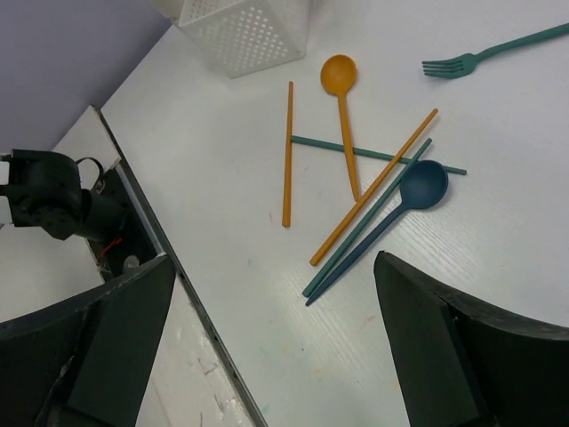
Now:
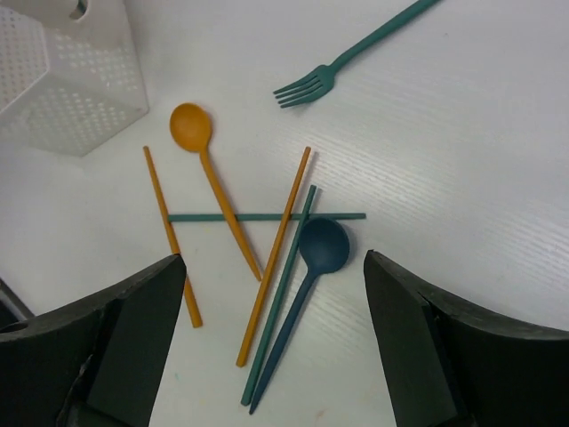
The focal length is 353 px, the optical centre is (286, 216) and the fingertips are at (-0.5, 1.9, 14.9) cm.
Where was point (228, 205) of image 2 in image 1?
[349, 140]
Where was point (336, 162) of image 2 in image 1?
[453, 128]
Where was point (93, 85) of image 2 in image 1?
[281, 18]
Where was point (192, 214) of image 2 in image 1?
[314, 140]
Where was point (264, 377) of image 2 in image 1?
[329, 279]
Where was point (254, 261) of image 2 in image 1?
[357, 186]
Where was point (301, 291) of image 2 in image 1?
[388, 219]
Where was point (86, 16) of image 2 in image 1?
out of view
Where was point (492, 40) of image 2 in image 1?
out of view
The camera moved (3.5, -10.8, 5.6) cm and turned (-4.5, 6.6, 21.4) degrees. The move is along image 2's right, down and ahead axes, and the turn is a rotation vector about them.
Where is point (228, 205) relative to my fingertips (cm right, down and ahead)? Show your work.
Match in image 1: (349, 140)
Lens distortion: small
Corrected for the turn = (349, 140) rotated by (4.5, -6.6, -21.4) degrees = (272, 101)
Disparity in y = 101 − 205 = -104 px
Pixels from centre = 101 − 216 = -115 px
Depth = (focal length × move down − pixels from centre × move ahead) ÷ disparity = (353 × (-10.8) − (-115) × 5.6) ÷ (-104) = (-3812.4 − (-644)) ÷ (-104) = -3168.4 ÷ (-104) = 30.5 cm
Right of the camera = (x − centre x) × depth ÷ focal length = (228 − 286) × 30.5 ÷ 353 = -5.0 cm
Down from the camera = (y − centre y) × depth ÷ focal length = (205 − 216) × 30.5 ÷ 353 = -1.0 cm
From the fingertips = (right, down, depth) − fingertips = (-5.0, -1.0, 30.5) − (-0.5, 1.9, 14.9) = (-4.5, -2.9, 15.6) cm
Is that point where the fingertips would close? no
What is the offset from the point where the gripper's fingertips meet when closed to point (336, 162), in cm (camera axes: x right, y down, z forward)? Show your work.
Match in image 1: (453, 128)
Lens distortion: small
Corrected for the turn = (453, 128) rotated by (4.5, -6.6, -21.4) degrees = (363, 55)
Disparity in y = 55 − 162 = -107 px
Pixels from centre = 55 − 216 = -161 px
Depth = (focal length × move down − pixels from centre × move ahead) ÷ disparity = (353 × (-10.8) − (-161) × 5.6) ÷ (-107) = (-3812.4 − (-901.6)) ÷ (-107) = -2910.8 ÷ (-107) = 27.2 cm
Right of the camera = (x − centre x) × depth ÷ focal length = (336 − 286) × 27.2 ÷ 353 = 3.9 cm
Down from the camera = (y − centre y) × depth ÷ focal length = (162 − 216) × 27.2 ÷ 353 = -4.2 cm
From the fingertips = (right, down, depth) − fingertips = (3.9, -4.2, 27.2) − (-0.5, 1.9, 14.9) = (4.4, -6.1, 12.3) cm
Is that point where the fingertips would close? no
